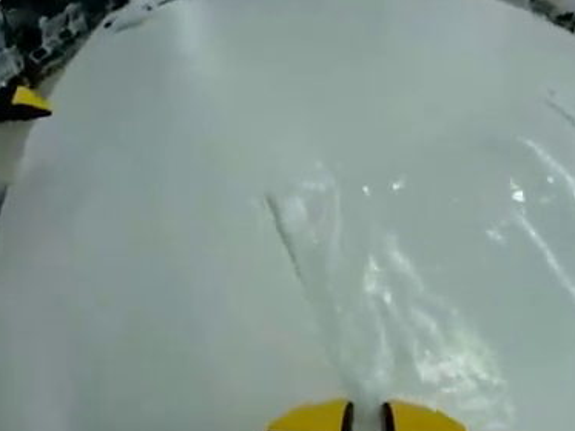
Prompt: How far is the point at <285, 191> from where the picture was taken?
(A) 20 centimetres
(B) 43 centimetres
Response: A

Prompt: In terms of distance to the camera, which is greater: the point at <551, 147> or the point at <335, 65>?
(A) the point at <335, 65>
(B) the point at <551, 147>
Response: A

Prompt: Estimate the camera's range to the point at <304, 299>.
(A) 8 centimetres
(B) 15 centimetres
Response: B

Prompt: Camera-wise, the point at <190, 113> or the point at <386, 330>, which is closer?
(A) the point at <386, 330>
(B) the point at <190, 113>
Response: A

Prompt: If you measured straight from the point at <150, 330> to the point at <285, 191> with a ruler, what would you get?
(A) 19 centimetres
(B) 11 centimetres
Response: B

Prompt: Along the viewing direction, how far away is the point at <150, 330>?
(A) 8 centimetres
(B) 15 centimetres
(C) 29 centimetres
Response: B

